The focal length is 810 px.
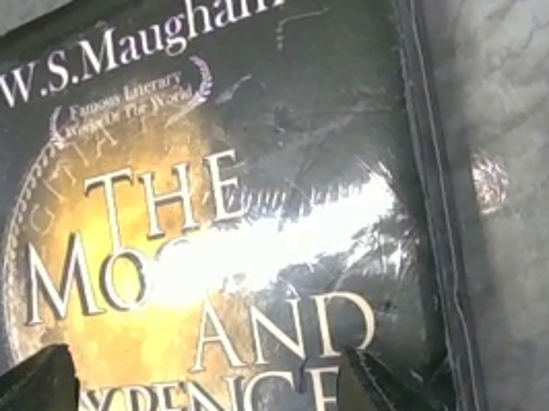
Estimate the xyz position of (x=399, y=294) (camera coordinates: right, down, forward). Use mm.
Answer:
(26, 19, 171)

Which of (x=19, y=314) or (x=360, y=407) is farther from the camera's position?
(x=19, y=314)

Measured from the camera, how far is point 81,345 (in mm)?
214

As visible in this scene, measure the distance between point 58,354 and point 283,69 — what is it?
85 millimetres

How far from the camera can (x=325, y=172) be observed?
0.180 m

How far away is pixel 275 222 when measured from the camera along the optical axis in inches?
7.30

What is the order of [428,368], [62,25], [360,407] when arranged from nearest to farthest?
[360,407], [428,368], [62,25]

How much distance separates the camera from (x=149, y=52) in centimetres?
20.5

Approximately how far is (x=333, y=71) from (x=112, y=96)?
63 mm

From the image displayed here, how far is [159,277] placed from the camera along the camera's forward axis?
0.659 feet

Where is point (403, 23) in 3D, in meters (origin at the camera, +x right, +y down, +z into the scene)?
(0.027, -0.038, 0.177)

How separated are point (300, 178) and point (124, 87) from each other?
5.7 centimetres

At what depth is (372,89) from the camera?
0.577ft

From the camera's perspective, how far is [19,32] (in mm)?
231

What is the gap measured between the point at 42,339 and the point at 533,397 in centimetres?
13.0

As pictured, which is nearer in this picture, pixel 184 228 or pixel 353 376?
pixel 353 376

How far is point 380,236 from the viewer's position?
0.570 ft

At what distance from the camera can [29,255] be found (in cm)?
22.5

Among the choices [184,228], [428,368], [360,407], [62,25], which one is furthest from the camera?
[62,25]

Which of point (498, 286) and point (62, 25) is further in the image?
point (62, 25)

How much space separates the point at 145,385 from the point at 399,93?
95 millimetres

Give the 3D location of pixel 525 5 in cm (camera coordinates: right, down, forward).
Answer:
(5.3, -4.2, 17.7)

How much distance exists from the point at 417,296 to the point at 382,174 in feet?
0.087
